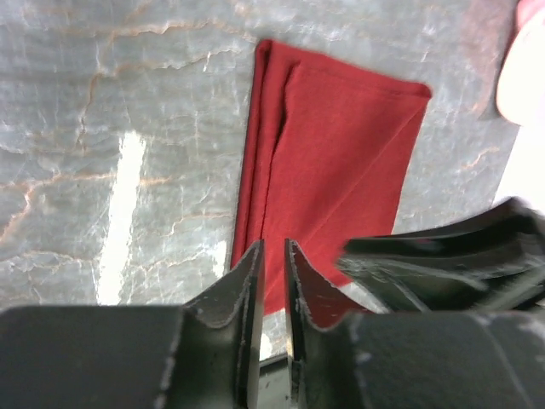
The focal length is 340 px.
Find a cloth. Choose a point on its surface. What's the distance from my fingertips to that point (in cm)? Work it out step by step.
Where the fingertips would meet: at (273, 247), depth ≈ 14.9 cm
Cloth: at (334, 125), depth ≈ 32.0 cm
Ahead = object depth - fingertip depth = 32.0 - 14.9 = 17.1 cm
Right of the fingertips ≈ 5.6 cm
Down from the fingertips ≈ -9.5 cm
Total distance = √(ahead² + right² + down²) = √(17.1² + 5.6² + (-9.5)²) = 20.3 cm
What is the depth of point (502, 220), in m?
0.203
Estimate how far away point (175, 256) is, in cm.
25.8
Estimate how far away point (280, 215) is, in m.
0.313
